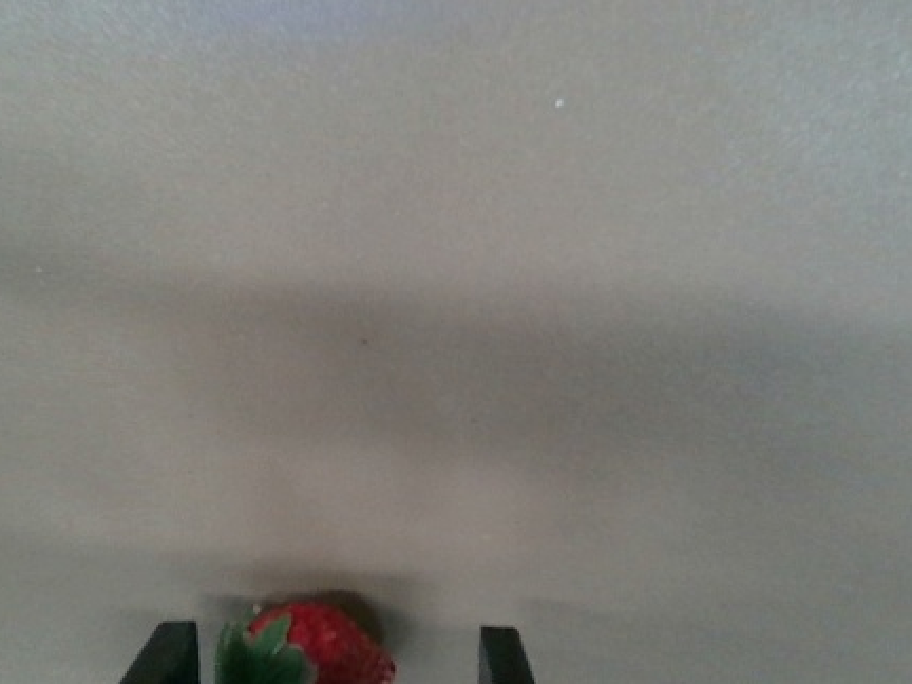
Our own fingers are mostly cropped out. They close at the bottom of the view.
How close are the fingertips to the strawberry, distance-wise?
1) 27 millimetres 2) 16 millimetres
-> 2
